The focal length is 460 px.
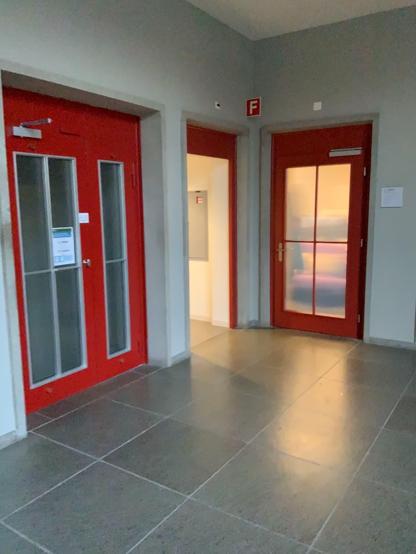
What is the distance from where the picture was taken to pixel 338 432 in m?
3.15

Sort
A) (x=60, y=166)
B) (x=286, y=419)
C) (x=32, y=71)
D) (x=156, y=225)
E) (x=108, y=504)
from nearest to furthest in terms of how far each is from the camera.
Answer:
(x=108, y=504) < (x=32, y=71) < (x=286, y=419) < (x=60, y=166) < (x=156, y=225)

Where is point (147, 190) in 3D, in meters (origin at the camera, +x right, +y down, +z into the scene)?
(-0.55, -0.74, 4.26)

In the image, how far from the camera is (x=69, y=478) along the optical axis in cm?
265

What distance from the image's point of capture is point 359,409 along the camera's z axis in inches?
138

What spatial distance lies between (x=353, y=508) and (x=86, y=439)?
1710 mm

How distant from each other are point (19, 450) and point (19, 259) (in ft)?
4.10

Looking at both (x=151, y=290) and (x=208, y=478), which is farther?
(x=151, y=290)

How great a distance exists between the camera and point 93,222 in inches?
155

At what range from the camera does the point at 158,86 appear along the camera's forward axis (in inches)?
163

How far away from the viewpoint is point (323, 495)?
2.48 m

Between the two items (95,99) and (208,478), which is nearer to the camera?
(208,478)

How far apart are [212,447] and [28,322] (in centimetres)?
161

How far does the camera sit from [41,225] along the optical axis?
3.50m

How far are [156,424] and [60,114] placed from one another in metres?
2.44

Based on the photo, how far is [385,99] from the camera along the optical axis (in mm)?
4777

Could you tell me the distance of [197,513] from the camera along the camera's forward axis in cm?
237

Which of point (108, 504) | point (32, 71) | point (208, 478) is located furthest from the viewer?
point (32, 71)

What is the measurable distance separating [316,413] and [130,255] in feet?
7.13

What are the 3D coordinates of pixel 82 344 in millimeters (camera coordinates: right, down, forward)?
(-1064, 625, 3938)

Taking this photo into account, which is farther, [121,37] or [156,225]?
[156,225]

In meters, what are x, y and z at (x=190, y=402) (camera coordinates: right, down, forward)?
(-0.13, 1.04, 3.66)

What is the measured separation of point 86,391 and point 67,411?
0.41 m
